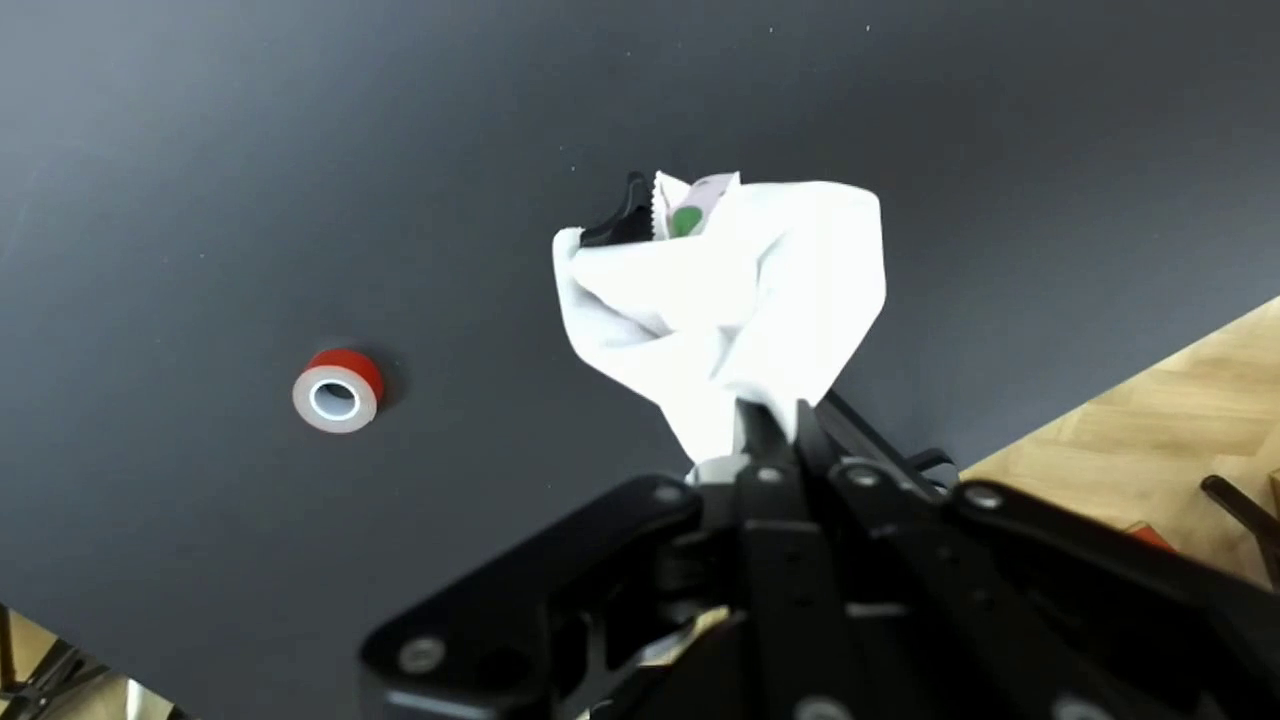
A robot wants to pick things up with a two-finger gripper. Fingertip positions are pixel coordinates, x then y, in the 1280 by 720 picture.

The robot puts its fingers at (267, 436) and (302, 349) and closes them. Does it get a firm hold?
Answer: No

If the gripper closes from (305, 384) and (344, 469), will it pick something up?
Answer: No

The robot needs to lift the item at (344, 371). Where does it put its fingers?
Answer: [[288, 363], [393, 408]]

